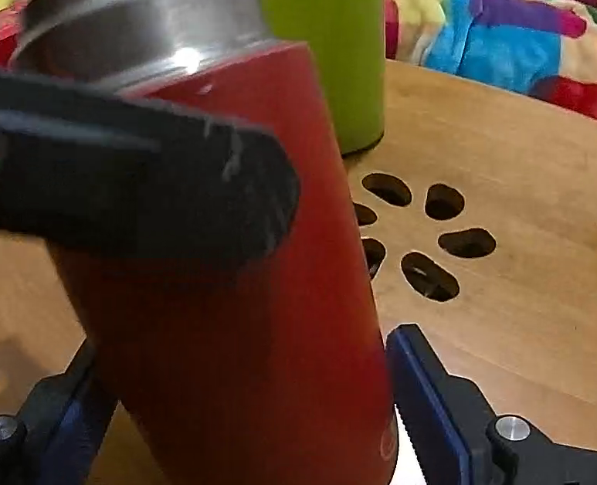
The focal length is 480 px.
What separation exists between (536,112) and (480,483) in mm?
258

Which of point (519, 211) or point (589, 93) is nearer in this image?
point (519, 211)

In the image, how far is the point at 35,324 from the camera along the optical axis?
0.580 ft

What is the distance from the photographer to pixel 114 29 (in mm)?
66

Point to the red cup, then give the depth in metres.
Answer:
(245,320), 0.079 metres

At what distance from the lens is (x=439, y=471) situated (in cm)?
8.1

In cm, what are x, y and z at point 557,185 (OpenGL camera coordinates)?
(13.2, 2.7, -21.6)

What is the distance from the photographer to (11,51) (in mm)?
414

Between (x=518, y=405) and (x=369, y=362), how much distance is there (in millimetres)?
80

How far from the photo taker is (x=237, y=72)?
0.224ft

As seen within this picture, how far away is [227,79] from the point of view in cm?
6.8

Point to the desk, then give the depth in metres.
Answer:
(532, 180), 0.221 metres

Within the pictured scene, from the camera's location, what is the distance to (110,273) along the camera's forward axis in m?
0.074

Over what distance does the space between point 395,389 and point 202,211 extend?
0.073 m

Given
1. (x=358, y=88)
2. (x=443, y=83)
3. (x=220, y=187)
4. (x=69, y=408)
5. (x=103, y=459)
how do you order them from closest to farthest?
(x=220, y=187) → (x=69, y=408) → (x=103, y=459) → (x=358, y=88) → (x=443, y=83)

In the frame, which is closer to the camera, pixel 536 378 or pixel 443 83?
pixel 536 378

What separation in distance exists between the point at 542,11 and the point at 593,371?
1.443 feet

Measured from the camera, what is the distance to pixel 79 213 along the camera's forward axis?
4.5cm

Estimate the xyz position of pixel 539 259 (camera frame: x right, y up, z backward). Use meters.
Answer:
(0.103, -0.008, -0.185)
